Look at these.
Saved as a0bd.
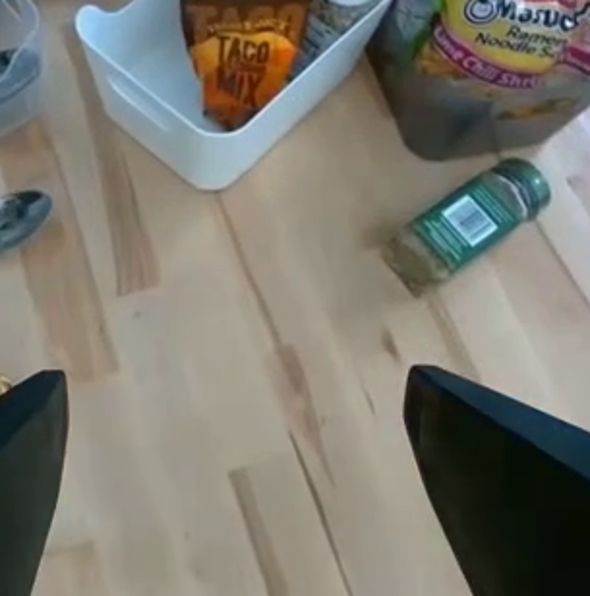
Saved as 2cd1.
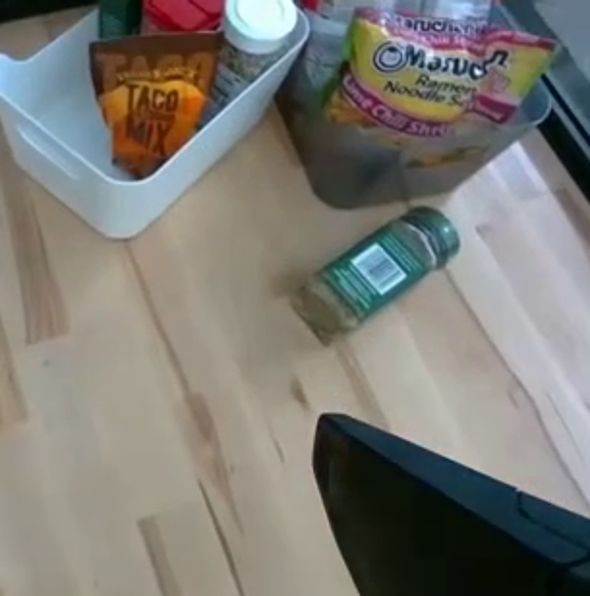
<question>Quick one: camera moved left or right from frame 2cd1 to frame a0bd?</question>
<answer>Left</answer>
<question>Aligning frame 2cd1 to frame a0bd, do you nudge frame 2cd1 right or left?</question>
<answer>Right</answer>
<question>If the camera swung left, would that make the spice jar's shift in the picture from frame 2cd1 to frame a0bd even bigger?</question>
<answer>Yes</answer>
